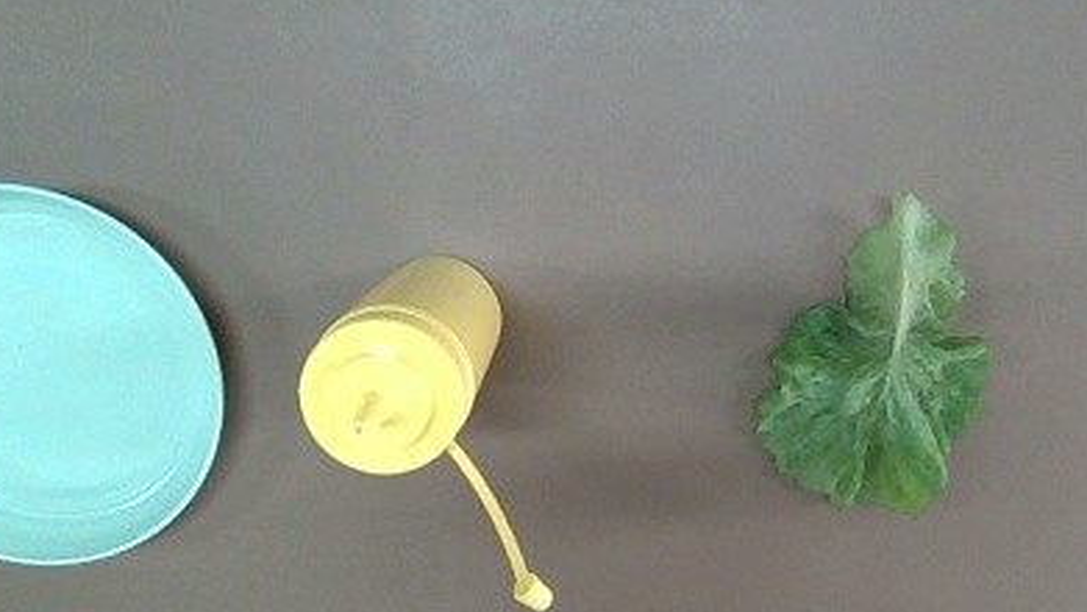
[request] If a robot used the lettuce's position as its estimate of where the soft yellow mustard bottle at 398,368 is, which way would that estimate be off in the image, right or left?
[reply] Right
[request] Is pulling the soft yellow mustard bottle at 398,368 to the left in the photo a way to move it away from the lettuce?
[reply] Yes
